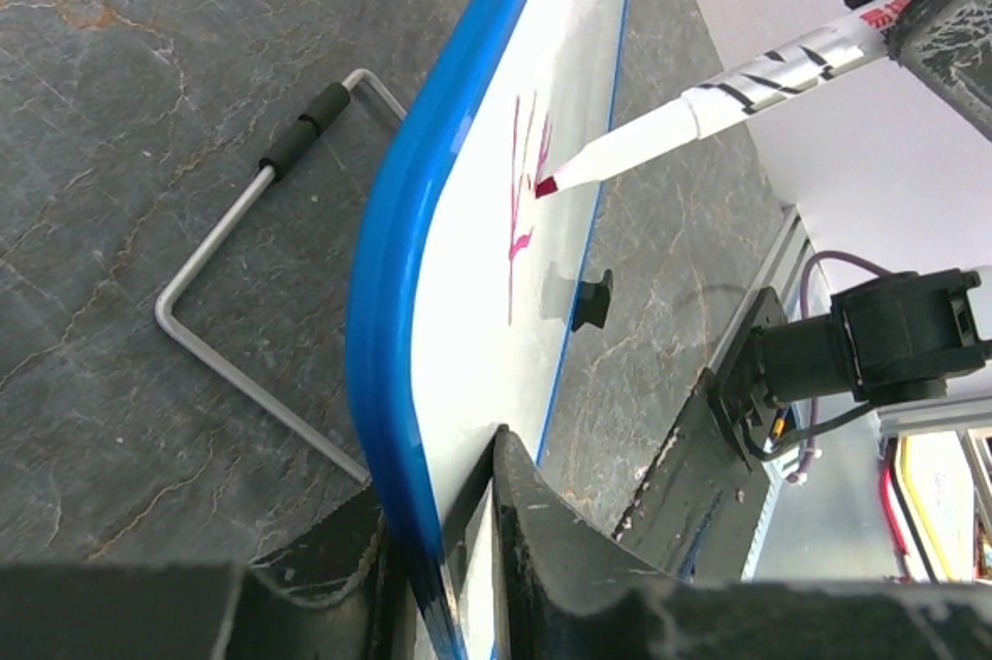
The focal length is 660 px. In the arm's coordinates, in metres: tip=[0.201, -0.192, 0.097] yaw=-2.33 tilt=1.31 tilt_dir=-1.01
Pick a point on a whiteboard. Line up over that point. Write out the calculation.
Whiteboard: at (465, 273)
Going straight down, the gripper lands at: (260, 496)
Offset right in the image ≈ -0.047 m (as if seen from straight overhead; perspective puts the point's pixel right of the landing spot)
Offset up in the image ≈ 0.008 m
Image right, in the arm's axes = (cos(yaw), sin(yaw)) = (cos(-2.33), sin(-2.33)) = (-0.688, -0.725)
Image up, in the arm's axes = (-sin(yaw), cos(yaw)) = (0.725, -0.688)
Move = offset right · image right + offset up · image up = -0.047 · (-0.688, -0.725) + 0.008 · (0.725, -0.688) = (0.038, 0.029) m
New position = tip + move = (0.201, -0.192) + (0.038, 0.029) = (0.239, -0.163) m
Length of the move = √(0.038² + 0.029²) = 0.048 m
Lined up to begin with (within 0.02 m)? 0.048 ≥ 0.02, so no
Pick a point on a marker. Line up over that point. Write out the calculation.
Marker: at (848, 42)
Going straight down, the gripper lands at: (260, 496)
Offset right in the image ≈ 0.018 m
Offset up in the image ≈ 0.064 m
Image right, in the arm's axes = (cos(yaw), sin(yaw)) = (cos(-2.33), sin(-2.33)) = (-0.688, -0.725)
Image up, in the arm's axes = (-sin(yaw), cos(yaw)) = (0.725, -0.688)
Move = offset right · image right + offset up · image up = 0.018 · (-0.688, -0.725) + 0.064 · (0.725, -0.688) = (0.034, -0.057) m
New position = tip + move = (0.201, -0.192) + (0.034, -0.057) = (0.235, -0.249) m
Length of the move = √(0.034² + (-0.057)²) = 0.066 m
Lined up to begin with (within 0.02 m)? 0.066 ≥ 0.02, so no
